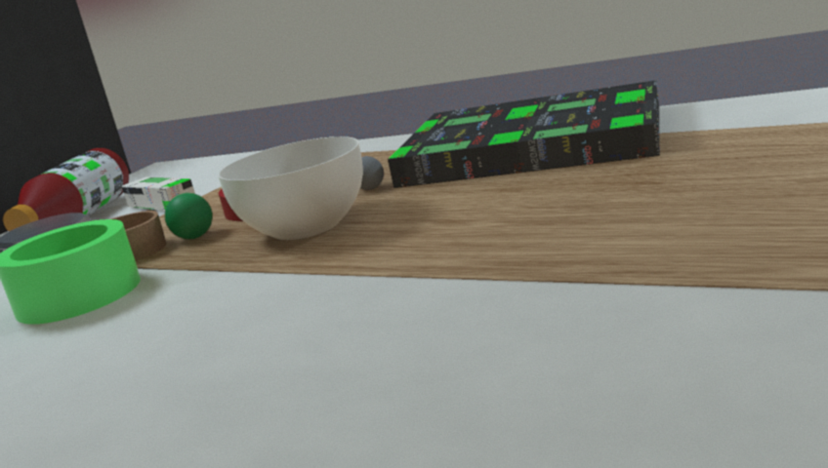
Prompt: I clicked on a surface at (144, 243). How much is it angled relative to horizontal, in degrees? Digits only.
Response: 88

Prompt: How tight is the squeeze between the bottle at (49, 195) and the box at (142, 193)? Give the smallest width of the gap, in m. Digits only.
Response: 0.024

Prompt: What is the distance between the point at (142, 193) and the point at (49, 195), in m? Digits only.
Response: 0.093

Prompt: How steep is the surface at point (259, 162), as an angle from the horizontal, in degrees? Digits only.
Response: 88

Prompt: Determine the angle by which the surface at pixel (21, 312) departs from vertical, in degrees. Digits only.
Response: 1

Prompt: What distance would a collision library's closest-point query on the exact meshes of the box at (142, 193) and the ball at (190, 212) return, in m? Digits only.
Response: 0.108

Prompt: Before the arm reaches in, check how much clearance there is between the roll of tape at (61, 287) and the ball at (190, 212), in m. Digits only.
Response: 0.053

